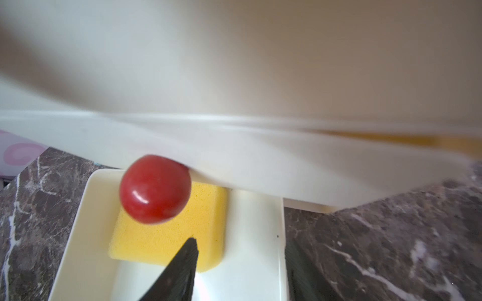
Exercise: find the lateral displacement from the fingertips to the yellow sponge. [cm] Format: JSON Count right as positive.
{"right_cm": -3.2}
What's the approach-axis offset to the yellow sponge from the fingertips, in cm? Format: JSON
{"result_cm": 5.1}
